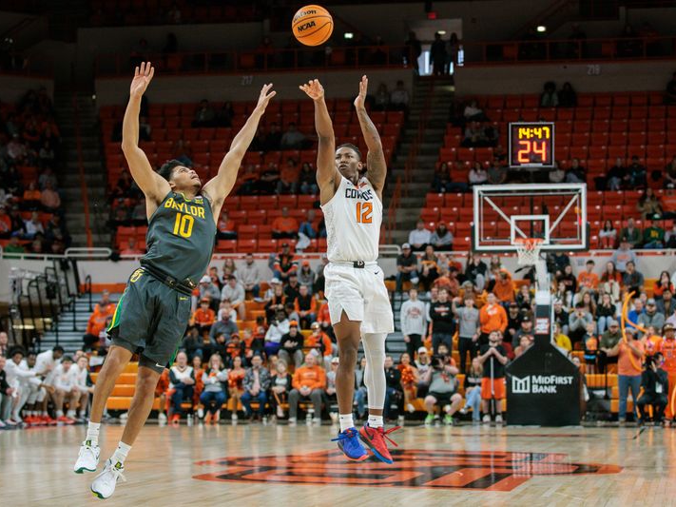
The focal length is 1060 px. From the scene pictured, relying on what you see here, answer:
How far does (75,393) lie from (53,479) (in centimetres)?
1144

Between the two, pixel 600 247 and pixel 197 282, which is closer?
pixel 197 282

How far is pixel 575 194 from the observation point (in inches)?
758

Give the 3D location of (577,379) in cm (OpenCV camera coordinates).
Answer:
(374, 196, 1650)

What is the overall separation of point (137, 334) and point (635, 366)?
12.7 metres

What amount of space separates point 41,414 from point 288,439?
7.79m

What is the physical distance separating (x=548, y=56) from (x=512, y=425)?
15754mm

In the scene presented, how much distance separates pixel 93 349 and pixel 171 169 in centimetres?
1496

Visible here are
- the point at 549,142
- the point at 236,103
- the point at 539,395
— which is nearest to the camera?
the point at 539,395

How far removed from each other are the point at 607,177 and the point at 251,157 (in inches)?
374

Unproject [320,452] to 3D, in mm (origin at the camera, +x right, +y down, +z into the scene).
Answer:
(-184, 2137, 11376)

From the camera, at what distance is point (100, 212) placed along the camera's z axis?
1122 inches

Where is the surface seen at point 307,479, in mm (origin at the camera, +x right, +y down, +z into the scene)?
(-244, 1817, 8494)

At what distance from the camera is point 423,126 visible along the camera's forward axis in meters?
30.2

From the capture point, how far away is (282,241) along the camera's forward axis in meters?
25.5

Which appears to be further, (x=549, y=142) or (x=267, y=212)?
(x=267, y=212)

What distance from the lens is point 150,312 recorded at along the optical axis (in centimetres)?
712

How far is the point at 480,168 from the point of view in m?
26.5

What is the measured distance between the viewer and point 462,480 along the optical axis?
8.33 meters

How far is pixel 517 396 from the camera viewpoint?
16.8 m

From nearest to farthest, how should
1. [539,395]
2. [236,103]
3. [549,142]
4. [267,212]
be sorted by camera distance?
[539,395]
[549,142]
[267,212]
[236,103]

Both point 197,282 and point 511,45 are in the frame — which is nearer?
point 197,282

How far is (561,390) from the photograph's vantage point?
654 inches
